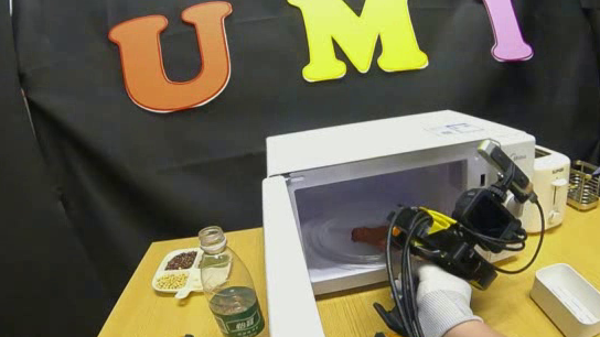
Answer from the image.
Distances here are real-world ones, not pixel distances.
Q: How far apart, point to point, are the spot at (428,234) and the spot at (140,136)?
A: About 697 millimeters.
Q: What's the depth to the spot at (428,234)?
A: About 380 millimeters.
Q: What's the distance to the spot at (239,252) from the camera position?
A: About 697 millimeters.
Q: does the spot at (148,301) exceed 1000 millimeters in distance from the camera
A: No.
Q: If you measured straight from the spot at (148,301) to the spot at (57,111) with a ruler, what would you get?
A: About 567 millimeters.
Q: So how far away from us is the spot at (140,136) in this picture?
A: About 791 millimeters.
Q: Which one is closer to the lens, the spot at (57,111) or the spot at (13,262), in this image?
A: The spot at (13,262).
